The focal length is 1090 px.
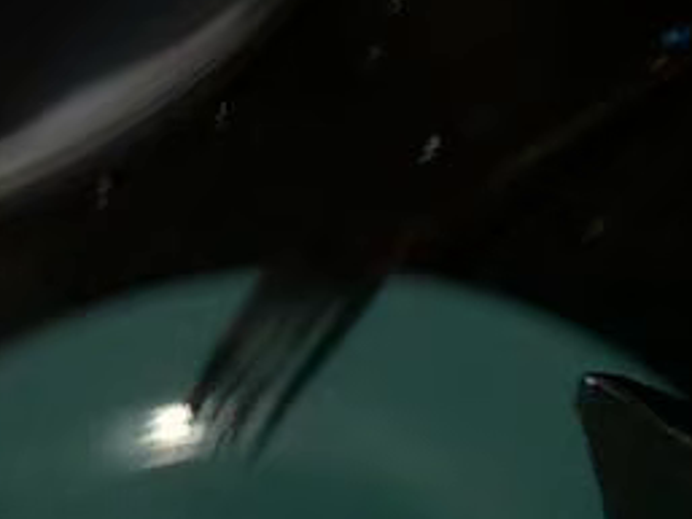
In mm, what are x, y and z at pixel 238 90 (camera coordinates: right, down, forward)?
(-35, -55, 352)

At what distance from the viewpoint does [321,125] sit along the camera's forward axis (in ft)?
1.051

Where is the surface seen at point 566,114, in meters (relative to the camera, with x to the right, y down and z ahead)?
(0.054, -0.037, 0.286)

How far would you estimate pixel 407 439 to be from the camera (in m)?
0.205

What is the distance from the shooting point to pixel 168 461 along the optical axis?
222 millimetres

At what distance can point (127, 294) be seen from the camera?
28.6cm

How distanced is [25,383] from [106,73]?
0.481 feet

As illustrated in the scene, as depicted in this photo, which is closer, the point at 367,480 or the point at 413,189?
the point at 367,480

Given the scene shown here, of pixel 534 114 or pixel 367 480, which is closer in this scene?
pixel 367 480

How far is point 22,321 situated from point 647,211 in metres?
0.161

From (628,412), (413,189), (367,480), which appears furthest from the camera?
(413,189)

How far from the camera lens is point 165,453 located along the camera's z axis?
0.731 ft

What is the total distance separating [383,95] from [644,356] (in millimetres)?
131

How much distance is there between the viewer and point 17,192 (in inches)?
13.68

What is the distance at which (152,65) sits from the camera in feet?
1.147

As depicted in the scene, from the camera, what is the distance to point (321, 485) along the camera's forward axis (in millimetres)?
208

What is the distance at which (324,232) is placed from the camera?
27.8 cm

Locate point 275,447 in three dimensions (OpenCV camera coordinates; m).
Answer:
(-0.014, 0.037, 0.216)

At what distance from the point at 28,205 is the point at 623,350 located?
198mm

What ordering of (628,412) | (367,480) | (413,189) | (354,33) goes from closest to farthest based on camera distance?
(628,412), (367,480), (413,189), (354,33)

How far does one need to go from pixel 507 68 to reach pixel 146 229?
0.358 ft

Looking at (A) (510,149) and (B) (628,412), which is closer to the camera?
(B) (628,412)
